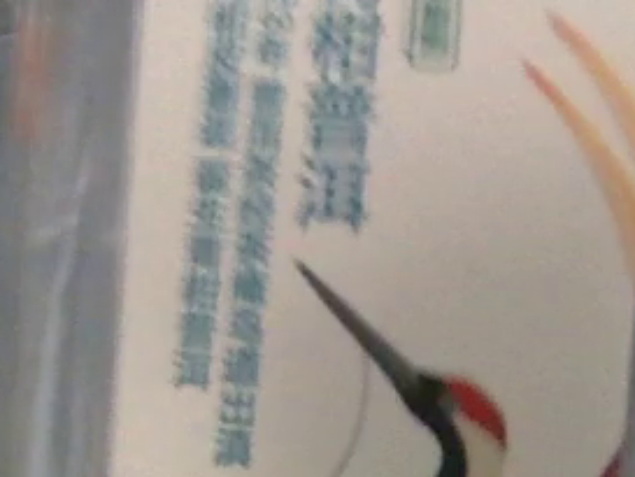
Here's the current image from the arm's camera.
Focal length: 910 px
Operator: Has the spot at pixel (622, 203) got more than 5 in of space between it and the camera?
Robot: no
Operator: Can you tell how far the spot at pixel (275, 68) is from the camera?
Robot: 2.9 in
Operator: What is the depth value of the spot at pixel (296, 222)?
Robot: 2.9 in
